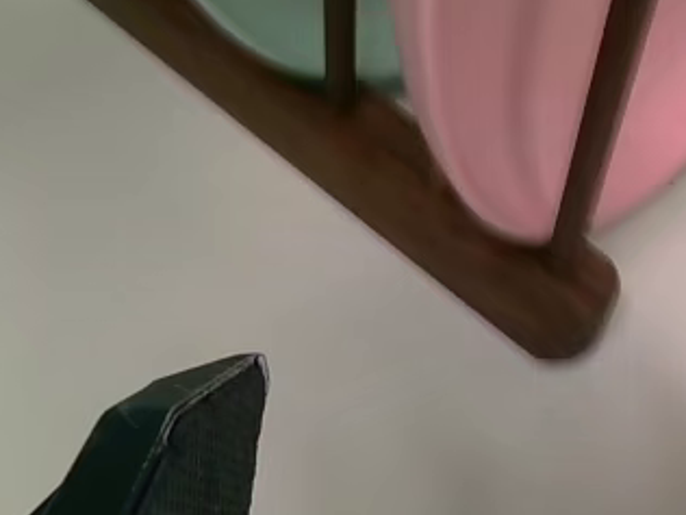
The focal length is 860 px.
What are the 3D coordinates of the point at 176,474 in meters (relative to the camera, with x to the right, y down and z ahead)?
(-0.014, 0.018, 0.073)

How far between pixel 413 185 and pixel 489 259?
2.9cm

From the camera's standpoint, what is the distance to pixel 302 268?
0.22 m

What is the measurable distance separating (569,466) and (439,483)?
29 mm

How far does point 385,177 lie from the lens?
0.22 m

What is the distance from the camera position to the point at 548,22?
6.29 inches

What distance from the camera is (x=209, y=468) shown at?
79mm

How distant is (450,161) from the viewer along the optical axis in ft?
0.49

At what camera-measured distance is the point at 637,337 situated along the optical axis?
0.662ft

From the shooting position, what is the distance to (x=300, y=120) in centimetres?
23.7

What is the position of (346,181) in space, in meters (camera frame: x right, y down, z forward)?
(0.001, -0.020, 0.233)

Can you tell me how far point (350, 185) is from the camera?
232mm

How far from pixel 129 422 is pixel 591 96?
120mm

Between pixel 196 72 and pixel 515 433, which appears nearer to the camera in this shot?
pixel 515 433

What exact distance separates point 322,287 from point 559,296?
2.35 inches

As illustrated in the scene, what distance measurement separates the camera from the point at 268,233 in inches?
9.07

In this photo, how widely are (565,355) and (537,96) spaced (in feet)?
0.21

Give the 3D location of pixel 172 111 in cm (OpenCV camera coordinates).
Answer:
(-4.9, -4.2, 26.3)
